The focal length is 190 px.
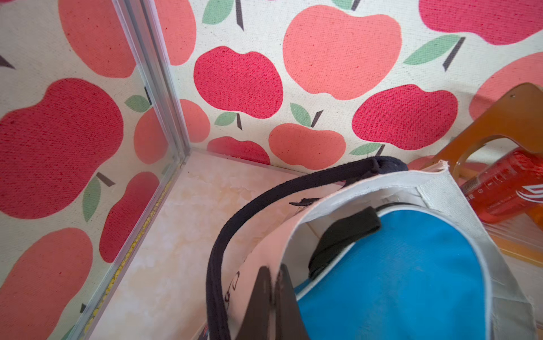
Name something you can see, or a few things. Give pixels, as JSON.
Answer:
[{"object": "canvas bag", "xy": [338, 200]}]

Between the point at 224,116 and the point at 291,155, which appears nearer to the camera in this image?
the point at 224,116

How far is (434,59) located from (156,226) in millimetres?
568

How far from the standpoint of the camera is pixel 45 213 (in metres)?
0.245

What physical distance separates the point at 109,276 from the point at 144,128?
281 mm

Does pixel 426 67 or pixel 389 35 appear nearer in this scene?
pixel 389 35

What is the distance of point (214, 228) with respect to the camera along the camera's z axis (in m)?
0.397

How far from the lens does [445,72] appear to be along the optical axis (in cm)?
31.0

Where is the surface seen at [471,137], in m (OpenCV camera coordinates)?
(0.314, -0.042, 0.292)

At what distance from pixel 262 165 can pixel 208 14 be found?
0.320 metres

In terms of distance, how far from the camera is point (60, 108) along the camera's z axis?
0.241 m

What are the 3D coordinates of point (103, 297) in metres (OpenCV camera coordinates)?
(-0.307, 0.227, 0.354)

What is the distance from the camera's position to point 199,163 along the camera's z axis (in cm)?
48.8

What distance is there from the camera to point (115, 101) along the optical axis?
1.042 feet

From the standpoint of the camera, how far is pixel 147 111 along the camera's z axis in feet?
1.315

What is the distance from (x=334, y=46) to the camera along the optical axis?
1.015 ft

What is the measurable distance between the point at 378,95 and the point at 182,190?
0.448 meters

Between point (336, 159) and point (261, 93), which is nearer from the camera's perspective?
point (261, 93)
